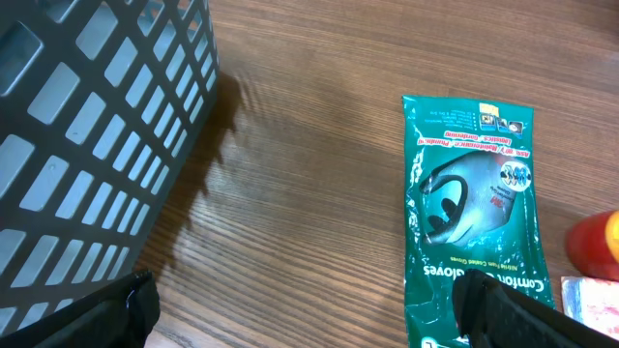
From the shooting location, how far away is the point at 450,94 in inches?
14.16

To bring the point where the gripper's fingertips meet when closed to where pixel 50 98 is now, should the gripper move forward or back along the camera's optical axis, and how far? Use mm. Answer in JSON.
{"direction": "forward", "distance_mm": 39}

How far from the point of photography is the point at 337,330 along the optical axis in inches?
10.95

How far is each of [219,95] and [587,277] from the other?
41.0 centimetres

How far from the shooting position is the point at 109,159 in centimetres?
18.7

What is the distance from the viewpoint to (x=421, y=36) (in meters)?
0.387

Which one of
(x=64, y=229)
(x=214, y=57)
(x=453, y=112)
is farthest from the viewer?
(x=453, y=112)

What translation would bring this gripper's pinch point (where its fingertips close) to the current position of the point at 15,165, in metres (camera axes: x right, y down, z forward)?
(-0.122, -0.038, 0.034)

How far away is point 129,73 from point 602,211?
434mm

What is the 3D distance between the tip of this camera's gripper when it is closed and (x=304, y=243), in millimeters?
210

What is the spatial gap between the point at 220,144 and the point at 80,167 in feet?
0.568

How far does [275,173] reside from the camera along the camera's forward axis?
12.79 inches

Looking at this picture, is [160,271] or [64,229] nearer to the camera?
[64,229]

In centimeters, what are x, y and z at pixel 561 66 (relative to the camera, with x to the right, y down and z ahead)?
(30.3, -13.2, 37.5)

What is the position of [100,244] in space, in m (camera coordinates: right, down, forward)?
(-0.141, 0.046, 0.209)

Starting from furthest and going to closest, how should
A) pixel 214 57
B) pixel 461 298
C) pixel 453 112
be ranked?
pixel 453 112 → pixel 214 57 → pixel 461 298

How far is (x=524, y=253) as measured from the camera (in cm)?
28.6

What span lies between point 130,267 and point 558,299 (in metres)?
0.389

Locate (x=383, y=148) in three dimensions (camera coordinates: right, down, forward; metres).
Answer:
(0.078, -0.029, 0.336)

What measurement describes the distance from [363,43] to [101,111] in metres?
0.305

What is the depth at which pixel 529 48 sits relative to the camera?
38.4 cm

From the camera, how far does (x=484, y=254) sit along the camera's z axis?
28.5cm

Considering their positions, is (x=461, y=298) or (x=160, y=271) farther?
(x=160, y=271)

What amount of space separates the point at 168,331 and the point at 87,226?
0.138 metres

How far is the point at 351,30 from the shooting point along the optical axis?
0.388 m

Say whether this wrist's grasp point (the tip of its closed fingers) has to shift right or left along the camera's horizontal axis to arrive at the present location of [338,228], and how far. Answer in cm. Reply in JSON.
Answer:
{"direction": "right", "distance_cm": 2.9}

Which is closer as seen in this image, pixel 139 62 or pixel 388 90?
pixel 139 62
